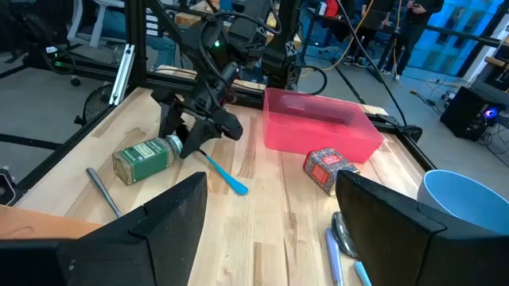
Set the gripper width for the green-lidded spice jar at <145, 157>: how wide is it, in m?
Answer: Looks like 0.055 metres.
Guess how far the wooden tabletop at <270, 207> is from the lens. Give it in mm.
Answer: About 417 millimetres.
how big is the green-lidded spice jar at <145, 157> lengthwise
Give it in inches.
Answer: Roughly 4.2 inches.
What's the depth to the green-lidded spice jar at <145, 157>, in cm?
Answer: Approximately 38.9 centimetres.
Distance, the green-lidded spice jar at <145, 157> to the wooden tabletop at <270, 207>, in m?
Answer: approx 0.210 metres
